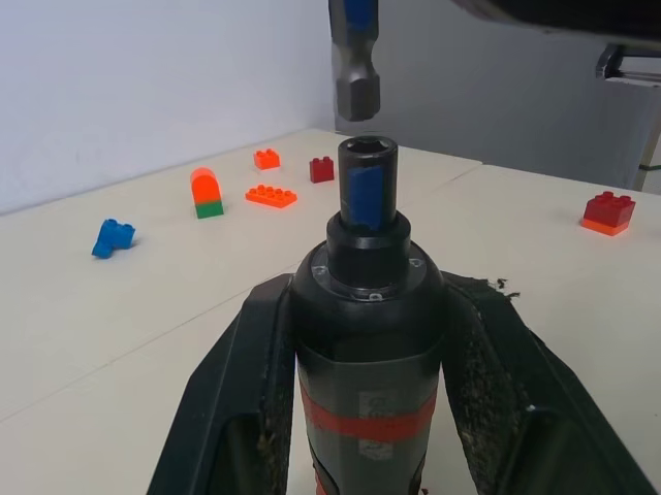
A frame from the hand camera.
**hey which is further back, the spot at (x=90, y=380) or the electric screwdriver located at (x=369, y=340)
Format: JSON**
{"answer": "spot at (x=90, y=380)"}

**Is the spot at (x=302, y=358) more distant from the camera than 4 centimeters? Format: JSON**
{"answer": true}

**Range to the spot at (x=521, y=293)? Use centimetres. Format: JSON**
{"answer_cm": 32.2}

